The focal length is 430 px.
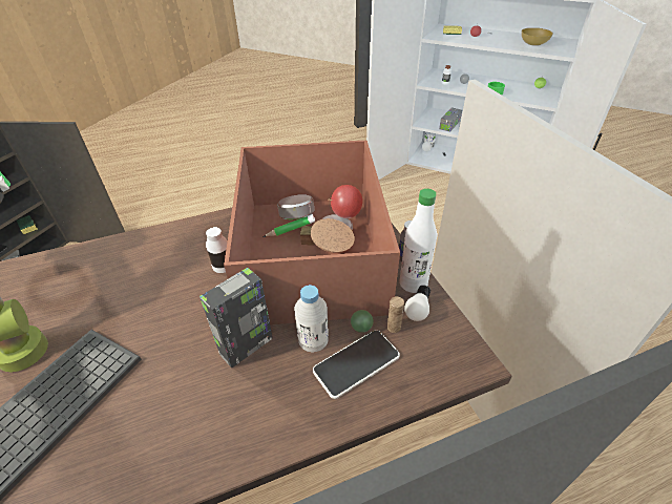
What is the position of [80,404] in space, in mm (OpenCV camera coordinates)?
(-420, 251, 702)

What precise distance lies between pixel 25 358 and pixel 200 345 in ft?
0.980

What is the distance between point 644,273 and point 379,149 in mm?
1958

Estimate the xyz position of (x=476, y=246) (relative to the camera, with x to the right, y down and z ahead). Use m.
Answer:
(0.437, -0.018, 1.332)

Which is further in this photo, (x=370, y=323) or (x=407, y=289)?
(x=407, y=289)

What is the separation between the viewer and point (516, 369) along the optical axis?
1304 millimetres

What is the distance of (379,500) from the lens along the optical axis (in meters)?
0.347

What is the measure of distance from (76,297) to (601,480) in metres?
1.685

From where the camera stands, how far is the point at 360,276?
0.767 meters

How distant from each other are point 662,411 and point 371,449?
111.9 centimetres

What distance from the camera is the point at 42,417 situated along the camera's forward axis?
2.255ft

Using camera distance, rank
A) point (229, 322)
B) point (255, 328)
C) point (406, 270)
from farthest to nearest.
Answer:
point (406, 270)
point (255, 328)
point (229, 322)

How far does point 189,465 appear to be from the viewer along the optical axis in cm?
64.6

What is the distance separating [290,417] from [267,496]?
919mm

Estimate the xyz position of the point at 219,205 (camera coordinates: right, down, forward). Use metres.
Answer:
(-0.711, -0.286, 2.619)

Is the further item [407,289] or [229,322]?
[407,289]

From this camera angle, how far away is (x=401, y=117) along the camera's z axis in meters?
2.630

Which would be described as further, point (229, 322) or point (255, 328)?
point (255, 328)

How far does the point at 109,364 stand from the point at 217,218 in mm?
446

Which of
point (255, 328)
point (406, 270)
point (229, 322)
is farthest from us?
point (406, 270)

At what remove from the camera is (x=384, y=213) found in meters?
0.818

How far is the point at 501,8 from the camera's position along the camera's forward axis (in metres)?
2.408

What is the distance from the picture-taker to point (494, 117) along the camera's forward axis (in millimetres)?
1104
